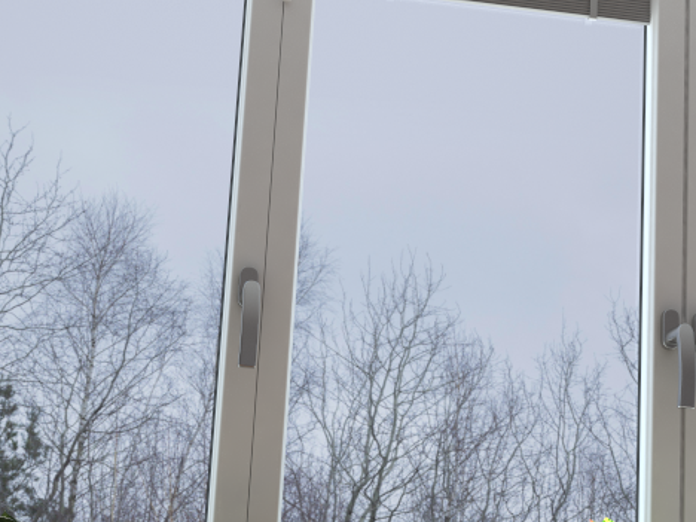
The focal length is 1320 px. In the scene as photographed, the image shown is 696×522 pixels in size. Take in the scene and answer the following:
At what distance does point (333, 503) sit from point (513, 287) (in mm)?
512

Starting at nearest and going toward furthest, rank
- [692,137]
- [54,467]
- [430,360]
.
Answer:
[54,467], [430,360], [692,137]

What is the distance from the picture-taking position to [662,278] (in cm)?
242

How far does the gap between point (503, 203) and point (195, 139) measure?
569 millimetres

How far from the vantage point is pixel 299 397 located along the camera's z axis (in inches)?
89.6

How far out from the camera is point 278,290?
89.6 inches

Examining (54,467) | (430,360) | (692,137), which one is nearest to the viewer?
(54,467)

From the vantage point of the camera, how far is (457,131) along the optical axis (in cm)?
246

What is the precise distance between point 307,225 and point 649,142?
659 mm

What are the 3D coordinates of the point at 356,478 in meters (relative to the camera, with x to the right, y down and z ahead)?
(0.01, 0.37, 2.26)

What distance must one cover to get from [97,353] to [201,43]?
0.60m

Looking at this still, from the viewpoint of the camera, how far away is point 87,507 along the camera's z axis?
2.15 meters

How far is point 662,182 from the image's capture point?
2.47 meters

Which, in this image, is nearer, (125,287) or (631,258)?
(125,287)

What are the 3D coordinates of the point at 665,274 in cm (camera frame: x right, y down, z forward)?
(57, 3, 242)

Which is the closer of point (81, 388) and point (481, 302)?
point (81, 388)

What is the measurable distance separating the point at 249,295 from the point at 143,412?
27 cm

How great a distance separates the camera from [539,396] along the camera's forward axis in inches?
92.9

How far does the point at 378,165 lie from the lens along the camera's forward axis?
2.41 metres

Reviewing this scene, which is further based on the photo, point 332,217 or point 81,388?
point 332,217

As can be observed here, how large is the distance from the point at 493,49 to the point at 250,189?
0.55m

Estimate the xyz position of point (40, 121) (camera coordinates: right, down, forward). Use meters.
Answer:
(-0.54, -0.25, 2.31)

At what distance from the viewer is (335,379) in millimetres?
2296
